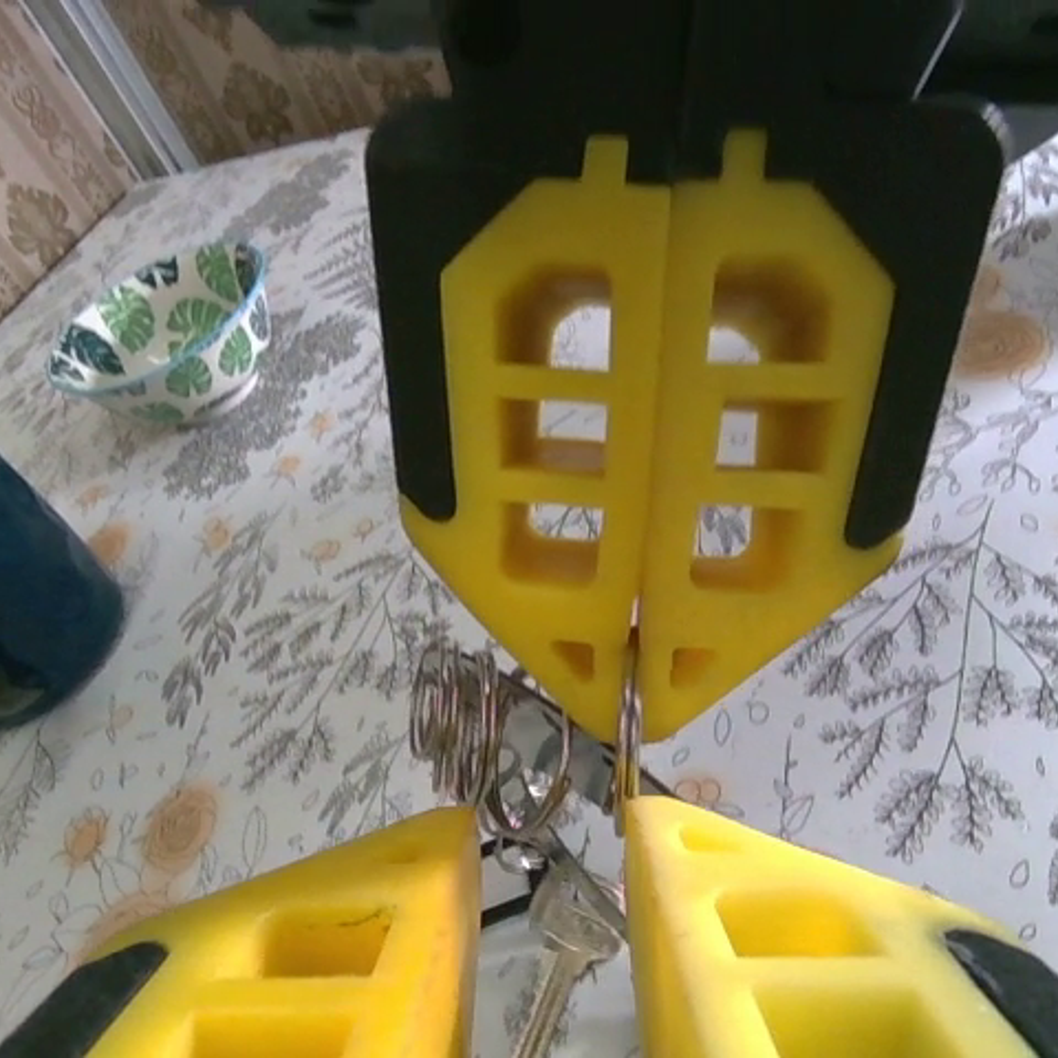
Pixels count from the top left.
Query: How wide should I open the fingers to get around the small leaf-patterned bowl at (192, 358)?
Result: approximately 11.7 centimetres
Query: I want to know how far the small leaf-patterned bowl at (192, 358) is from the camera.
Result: approximately 39.6 centimetres
